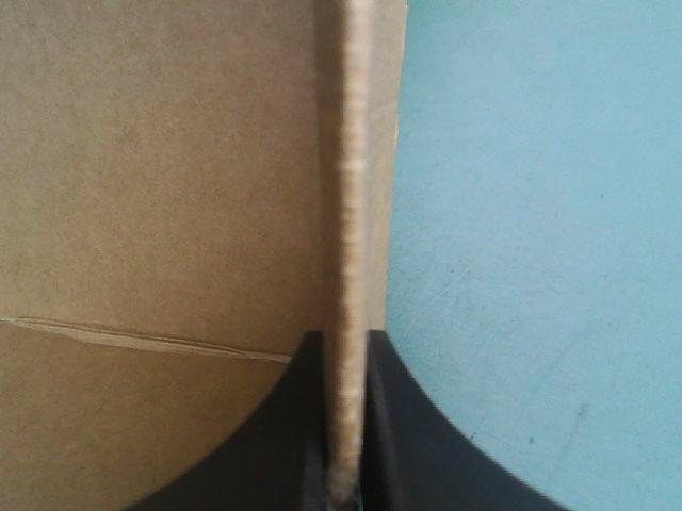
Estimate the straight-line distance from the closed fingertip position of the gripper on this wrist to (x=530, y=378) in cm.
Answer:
26.3

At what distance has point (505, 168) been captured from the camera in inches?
14.87

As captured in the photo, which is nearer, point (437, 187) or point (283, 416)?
point (283, 416)

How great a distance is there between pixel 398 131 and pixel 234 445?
0.333 m

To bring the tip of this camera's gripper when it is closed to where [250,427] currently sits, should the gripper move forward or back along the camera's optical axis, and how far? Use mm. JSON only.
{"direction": "back", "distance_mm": 43}

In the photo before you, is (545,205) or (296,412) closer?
(296,412)

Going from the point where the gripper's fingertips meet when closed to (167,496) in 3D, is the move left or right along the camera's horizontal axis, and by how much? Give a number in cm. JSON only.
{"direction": "left", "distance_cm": 2.1}

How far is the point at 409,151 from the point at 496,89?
8.0cm

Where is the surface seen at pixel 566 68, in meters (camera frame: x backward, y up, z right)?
(-0.392, 0.120, 0.167)

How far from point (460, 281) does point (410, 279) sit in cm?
3.4

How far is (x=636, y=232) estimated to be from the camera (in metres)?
0.364

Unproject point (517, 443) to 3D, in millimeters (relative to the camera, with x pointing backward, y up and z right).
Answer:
(-338, -135, 113)

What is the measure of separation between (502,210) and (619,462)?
0.575ft

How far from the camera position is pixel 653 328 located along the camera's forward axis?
349mm

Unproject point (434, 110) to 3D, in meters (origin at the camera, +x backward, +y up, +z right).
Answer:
(-0.388, 0.089, 0.069)

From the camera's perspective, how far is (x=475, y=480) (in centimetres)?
6.6

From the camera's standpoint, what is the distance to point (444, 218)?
37.1 centimetres

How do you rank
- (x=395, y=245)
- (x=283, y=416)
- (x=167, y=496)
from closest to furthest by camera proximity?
(x=167, y=496) < (x=283, y=416) < (x=395, y=245)

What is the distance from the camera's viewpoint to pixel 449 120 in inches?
15.20

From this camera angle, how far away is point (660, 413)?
338mm

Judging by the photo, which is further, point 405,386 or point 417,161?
point 417,161

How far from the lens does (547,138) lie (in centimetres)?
38.1

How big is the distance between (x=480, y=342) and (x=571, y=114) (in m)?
0.178

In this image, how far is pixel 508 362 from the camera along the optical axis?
34.9cm

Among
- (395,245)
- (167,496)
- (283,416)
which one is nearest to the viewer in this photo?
(167,496)

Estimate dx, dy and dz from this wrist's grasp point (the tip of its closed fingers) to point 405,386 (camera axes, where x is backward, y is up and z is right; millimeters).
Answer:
(31, 5, 10)

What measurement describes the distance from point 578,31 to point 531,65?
4.5 cm
